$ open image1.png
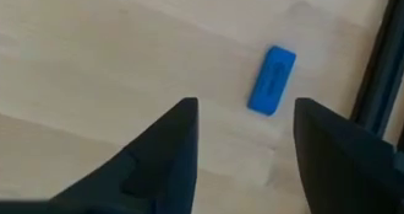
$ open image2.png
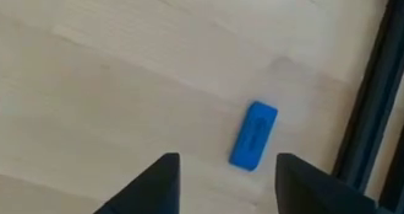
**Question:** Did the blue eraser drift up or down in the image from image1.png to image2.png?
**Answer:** down

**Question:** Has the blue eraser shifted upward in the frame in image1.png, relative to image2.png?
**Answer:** yes

